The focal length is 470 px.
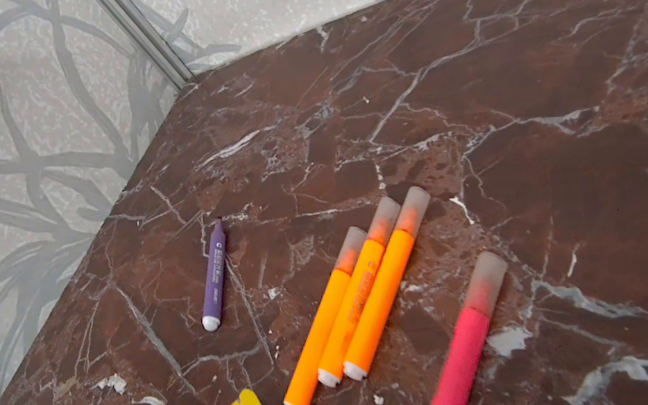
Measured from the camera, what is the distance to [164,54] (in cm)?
78.1

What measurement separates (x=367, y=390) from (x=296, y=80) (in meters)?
0.370

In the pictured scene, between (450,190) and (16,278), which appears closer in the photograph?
(450,190)

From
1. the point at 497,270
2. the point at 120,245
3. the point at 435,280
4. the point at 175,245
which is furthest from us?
the point at 120,245

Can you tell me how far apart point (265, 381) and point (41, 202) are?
1.583 feet

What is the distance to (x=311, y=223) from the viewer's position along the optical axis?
0.417m

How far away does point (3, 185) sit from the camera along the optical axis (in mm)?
580

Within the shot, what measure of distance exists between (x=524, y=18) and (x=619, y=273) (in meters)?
0.228

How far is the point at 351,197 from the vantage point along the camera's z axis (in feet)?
1.342

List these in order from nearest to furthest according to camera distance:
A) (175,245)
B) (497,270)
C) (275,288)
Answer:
(497,270) → (275,288) → (175,245)

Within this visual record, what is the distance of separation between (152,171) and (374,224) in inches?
16.05

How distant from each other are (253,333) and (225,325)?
34mm

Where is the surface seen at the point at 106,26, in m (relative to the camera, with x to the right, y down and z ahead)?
(-0.364, -0.277, 0.716)

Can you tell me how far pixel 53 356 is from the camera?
507 mm

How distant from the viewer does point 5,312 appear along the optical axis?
57.8 centimetres

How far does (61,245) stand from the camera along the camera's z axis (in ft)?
2.122

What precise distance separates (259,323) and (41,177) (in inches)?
17.99

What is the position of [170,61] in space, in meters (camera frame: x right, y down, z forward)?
(-0.277, -0.236, 0.792)

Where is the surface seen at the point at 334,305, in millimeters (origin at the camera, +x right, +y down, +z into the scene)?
(3, 67, 338)

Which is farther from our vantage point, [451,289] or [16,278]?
[16,278]

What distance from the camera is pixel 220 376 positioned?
0.368 metres

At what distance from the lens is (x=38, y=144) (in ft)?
2.036
